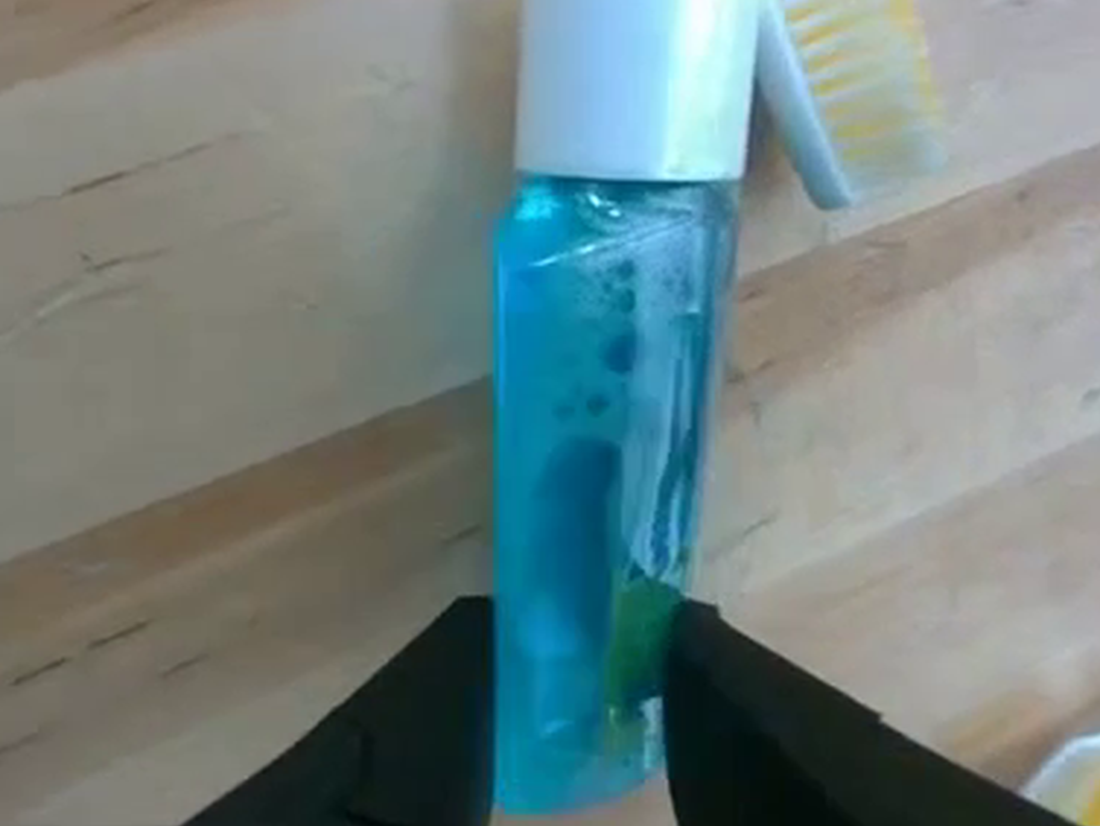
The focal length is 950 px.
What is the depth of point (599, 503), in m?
0.09
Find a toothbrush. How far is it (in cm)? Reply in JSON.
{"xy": [1095, 772], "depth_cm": 16.6}
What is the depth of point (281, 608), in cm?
11.7
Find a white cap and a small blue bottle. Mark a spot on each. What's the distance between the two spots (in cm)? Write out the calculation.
White cap: at (640, 27), depth: about 8.1 cm
Small blue bottle: at (614, 246), depth: about 8.6 cm
Difference in the image plane: about 1.8 cm
Depth difference = 8.6 - 8.1 = 0.5 cm
Distance = sqrt(difference in the image plane^2 + depth difference^2) = sqrt(1.8^2 + 0.5^2) = 1.9 cm
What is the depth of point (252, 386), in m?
0.10
